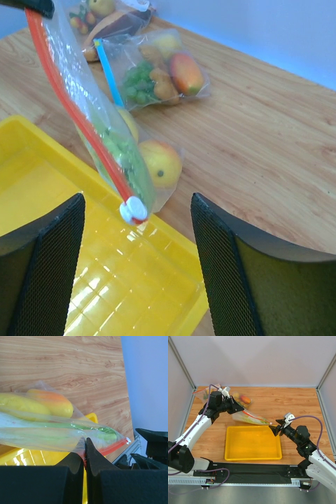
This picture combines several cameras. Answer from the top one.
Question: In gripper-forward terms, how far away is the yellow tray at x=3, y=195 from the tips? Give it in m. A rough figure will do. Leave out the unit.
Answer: 0.14

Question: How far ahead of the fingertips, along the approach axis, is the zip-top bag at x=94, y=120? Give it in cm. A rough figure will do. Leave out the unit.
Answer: 8

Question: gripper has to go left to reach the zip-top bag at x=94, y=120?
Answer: yep

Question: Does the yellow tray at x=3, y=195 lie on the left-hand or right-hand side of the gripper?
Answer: left

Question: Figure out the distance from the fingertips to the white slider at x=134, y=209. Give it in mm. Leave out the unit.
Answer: 26

